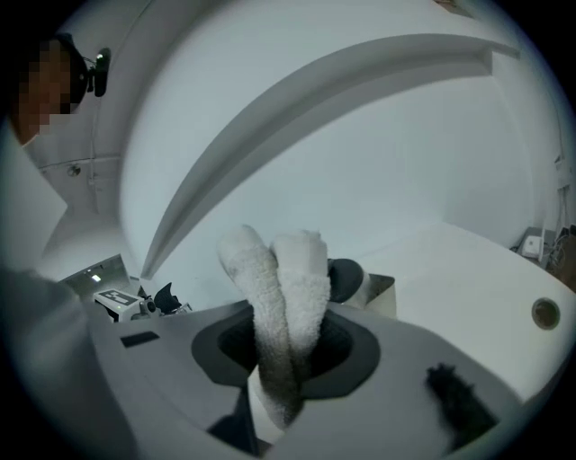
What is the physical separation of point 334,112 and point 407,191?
403mm

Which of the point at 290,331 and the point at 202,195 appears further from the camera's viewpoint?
the point at 202,195

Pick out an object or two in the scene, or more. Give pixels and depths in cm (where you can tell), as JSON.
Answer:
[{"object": "cloth", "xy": [287, 287], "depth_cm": 7.5}, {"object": "kettle", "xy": [354, 280]}]

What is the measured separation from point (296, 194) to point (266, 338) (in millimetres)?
525

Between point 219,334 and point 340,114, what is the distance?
634mm

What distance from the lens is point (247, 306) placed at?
76 millimetres

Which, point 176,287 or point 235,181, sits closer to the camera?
point 235,181

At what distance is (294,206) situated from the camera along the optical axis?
564 mm

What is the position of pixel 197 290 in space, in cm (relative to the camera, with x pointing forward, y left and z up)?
(108.1, 85.8, -59.0)

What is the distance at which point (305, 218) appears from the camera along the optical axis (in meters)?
0.56

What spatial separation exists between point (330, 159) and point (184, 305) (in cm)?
197.8

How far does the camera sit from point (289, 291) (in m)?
0.07

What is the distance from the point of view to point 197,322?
57 millimetres

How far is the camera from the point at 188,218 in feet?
2.72

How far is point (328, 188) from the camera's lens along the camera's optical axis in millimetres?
499

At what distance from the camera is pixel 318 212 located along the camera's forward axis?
53.9cm

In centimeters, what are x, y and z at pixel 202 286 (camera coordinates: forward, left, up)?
(101.9, 75.3, -50.5)
